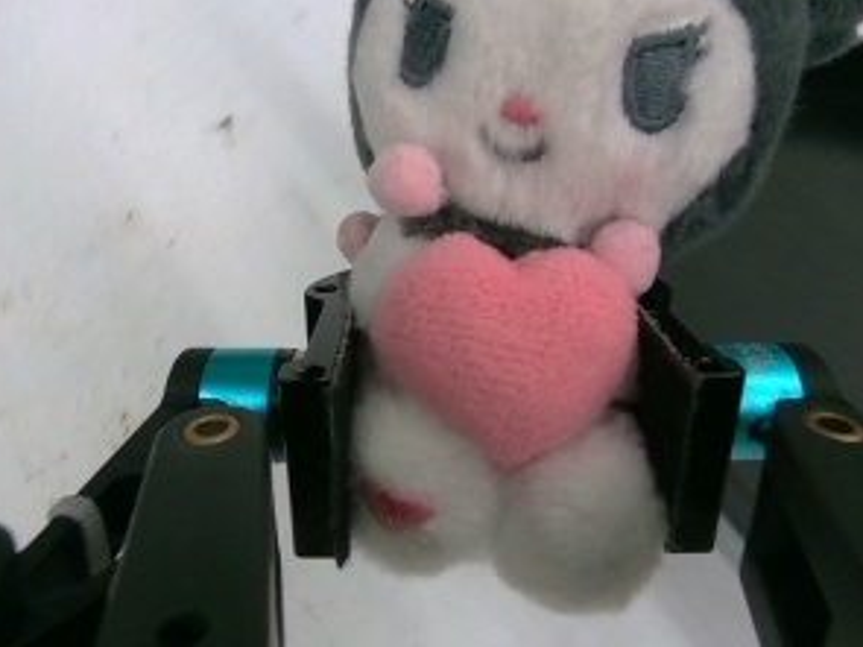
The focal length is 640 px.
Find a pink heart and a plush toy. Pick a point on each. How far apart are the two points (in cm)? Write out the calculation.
Pink heart: at (504, 335), depth ~ 7.4 cm
Plush toy: at (577, 71), depth ~ 7.1 cm
Offset in the image plane ~ 3.1 cm
Depth offset = 7.4 - 7.1 = 0.3 cm
Distance = sqrt(offset in the image plane**2 + depth offset**2) = sqrt(3.1**2 + 0.3**2) = 3.1 cm
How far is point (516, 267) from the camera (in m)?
0.078
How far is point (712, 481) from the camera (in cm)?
7.5
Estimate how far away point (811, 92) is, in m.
0.221
